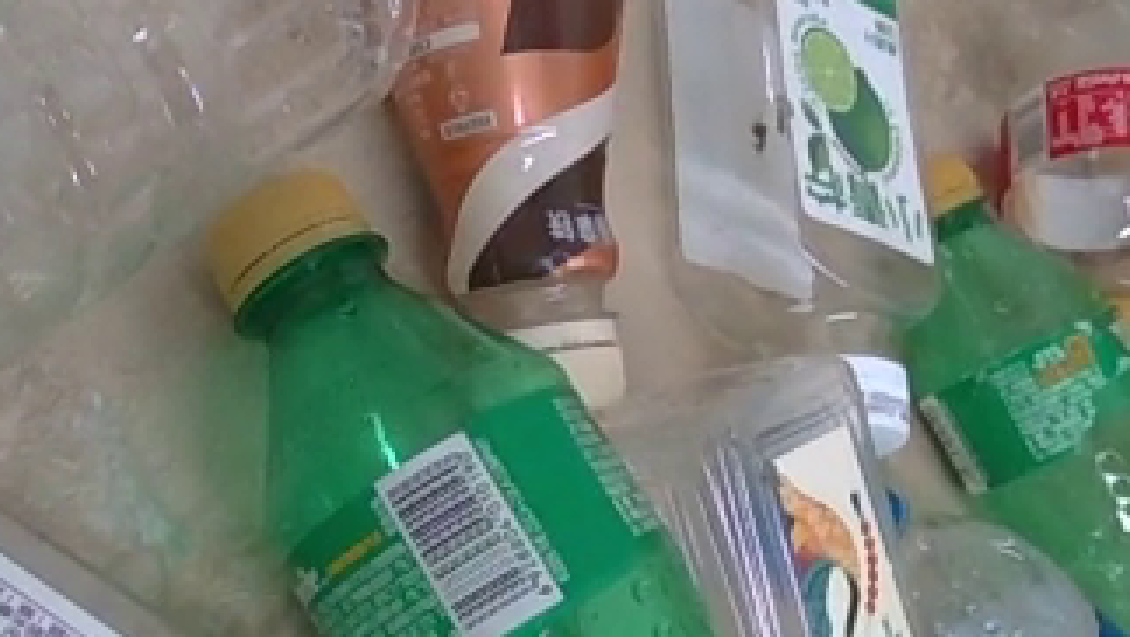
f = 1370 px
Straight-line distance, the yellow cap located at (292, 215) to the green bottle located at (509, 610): 3 inches.
